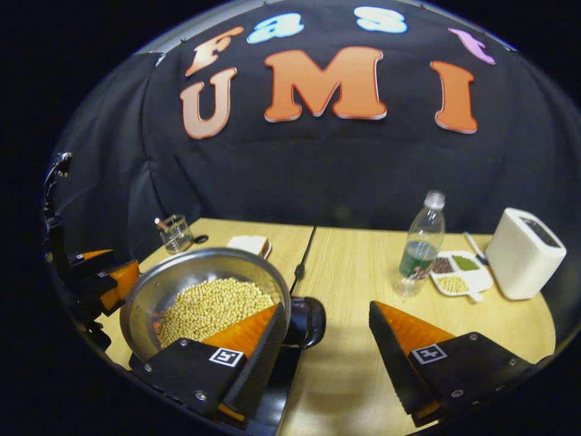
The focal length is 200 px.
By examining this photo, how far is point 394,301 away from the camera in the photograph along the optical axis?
0.29 metres

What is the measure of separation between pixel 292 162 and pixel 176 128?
0.52 meters

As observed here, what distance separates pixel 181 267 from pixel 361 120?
1.879 feet

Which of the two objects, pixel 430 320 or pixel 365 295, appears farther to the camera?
pixel 365 295

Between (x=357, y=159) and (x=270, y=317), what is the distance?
20.20 inches

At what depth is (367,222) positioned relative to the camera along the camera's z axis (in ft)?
1.96

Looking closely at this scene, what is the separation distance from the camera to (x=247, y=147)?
569 millimetres

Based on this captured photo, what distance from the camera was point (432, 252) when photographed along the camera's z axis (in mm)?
235

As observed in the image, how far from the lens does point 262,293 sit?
283mm

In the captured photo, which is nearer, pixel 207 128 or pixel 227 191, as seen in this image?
pixel 207 128

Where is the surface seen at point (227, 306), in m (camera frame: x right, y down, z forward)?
(-0.105, 0.154, 0.268)

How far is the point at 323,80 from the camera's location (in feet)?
1.31

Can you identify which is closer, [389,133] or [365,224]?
[389,133]

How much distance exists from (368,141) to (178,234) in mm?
602

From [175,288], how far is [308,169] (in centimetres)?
49.5

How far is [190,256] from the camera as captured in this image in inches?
12.18

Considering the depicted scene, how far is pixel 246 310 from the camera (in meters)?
0.26

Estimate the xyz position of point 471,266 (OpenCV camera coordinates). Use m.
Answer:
(0.418, 0.130, 0.292)

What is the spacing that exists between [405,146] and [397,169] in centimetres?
8.2

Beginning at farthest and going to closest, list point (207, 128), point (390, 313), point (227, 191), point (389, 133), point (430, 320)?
point (227, 191) > point (207, 128) > point (389, 133) > point (430, 320) > point (390, 313)

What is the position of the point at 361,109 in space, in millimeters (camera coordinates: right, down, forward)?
(175, -332, 419)

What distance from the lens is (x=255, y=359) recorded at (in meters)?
0.07

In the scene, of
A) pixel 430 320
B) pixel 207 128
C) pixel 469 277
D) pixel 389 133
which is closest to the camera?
pixel 430 320
